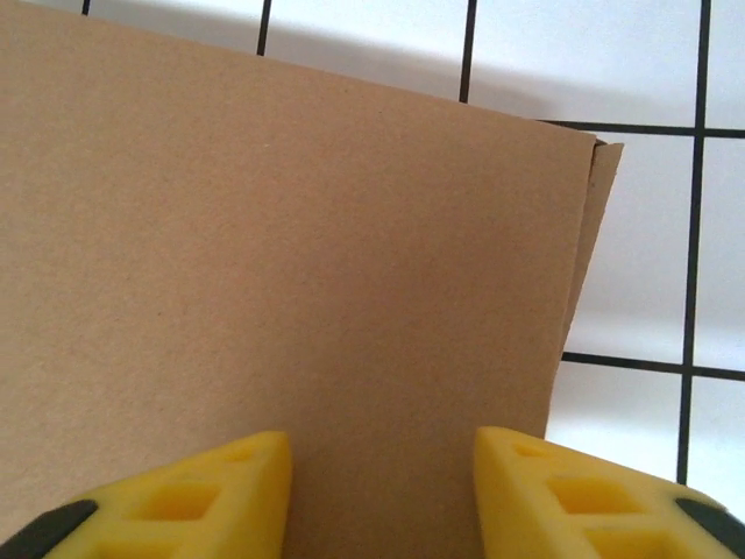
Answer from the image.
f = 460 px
Prompt: What would it take, sideways and vertically, for the arm to point at the cardboard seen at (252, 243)?
(A) 32 mm to the right, then 30 mm up (B) 32 mm to the left, then 30 mm up (C) 32 mm to the left, then 30 mm down (D) 32 mm to the right, then 30 mm down
Response: (B)

Prompt: Is the cardboard still farther away than 49 mm along the line the tool tip is pointing?
(A) Yes (B) No
Response: (B)

